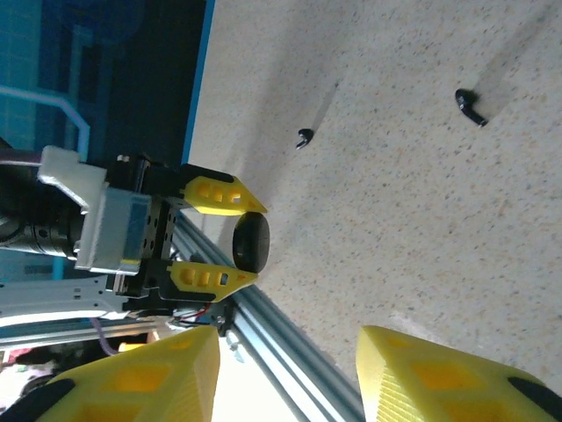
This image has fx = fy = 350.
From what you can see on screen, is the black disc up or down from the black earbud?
Down
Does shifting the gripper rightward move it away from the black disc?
Yes
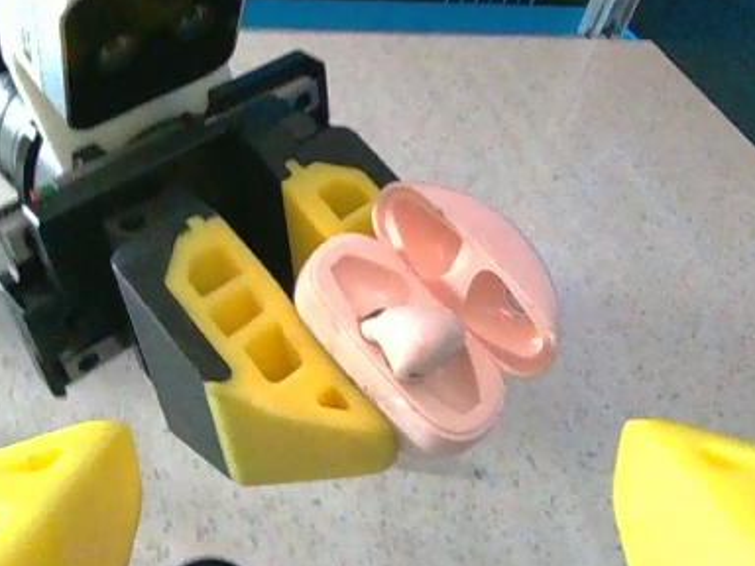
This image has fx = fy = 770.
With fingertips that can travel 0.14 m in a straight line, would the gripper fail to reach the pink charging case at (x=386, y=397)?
No
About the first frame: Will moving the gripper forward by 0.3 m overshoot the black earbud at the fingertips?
Yes
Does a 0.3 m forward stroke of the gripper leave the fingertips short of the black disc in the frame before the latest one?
No
